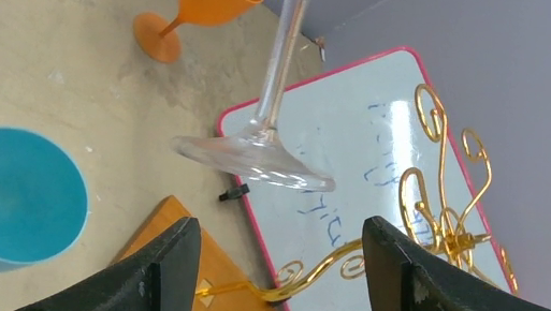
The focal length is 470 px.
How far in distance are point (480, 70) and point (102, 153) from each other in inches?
24.22

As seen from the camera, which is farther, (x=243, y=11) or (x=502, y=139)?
(x=502, y=139)

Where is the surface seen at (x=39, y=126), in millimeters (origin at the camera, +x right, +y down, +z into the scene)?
(-238, -29, 475)

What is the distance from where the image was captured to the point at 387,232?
0.405 ft

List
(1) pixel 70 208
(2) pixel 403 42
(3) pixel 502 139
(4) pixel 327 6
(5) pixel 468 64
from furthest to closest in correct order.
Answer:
(4) pixel 327 6
(2) pixel 403 42
(5) pixel 468 64
(3) pixel 502 139
(1) pixel 70 208

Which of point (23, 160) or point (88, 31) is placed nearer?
point (23, 160)

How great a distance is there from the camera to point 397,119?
643 millimetres

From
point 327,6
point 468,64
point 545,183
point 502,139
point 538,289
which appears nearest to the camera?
point 538,289

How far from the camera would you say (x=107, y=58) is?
22.51 inches

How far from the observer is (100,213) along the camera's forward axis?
493 mm

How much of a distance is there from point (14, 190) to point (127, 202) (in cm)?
19.1

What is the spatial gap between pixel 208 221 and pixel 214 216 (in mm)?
13

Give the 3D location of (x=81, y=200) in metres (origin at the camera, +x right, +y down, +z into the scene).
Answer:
(-0.127, 0.029, 0.306)

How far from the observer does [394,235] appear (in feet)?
0.394

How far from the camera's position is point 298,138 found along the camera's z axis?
64.1 centimetres

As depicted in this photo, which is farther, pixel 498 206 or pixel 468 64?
pixel 468 64

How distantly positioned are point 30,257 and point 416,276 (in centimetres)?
28.1

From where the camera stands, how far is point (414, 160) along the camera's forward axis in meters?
0.636

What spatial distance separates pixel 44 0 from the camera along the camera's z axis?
0.531 m

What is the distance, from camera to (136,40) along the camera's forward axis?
0.617 meters

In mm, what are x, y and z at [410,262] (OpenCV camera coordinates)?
(29, 23, 99)

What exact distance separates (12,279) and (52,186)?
147mm

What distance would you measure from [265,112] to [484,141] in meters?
0.641
